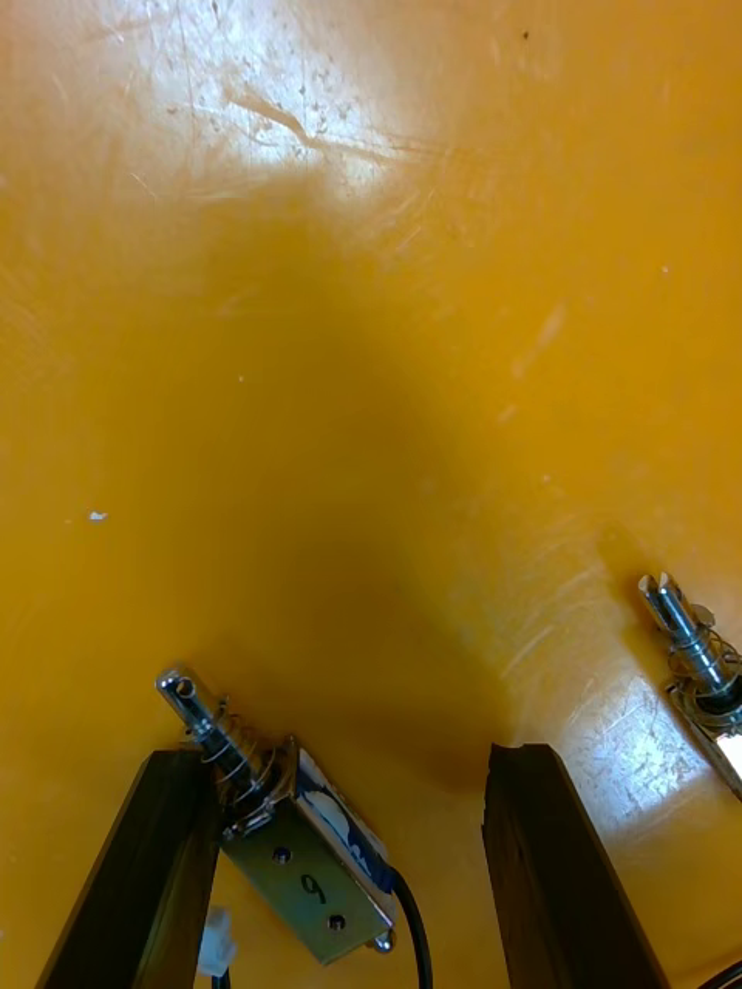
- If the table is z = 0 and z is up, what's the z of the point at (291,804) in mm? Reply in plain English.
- Measured up from the table, the point at (291,804) is at 15 mm.
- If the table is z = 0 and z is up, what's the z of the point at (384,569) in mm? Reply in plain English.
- The point at (384,569) is 0 mm above the table.
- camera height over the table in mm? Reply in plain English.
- The camera is 86 mm above the table.
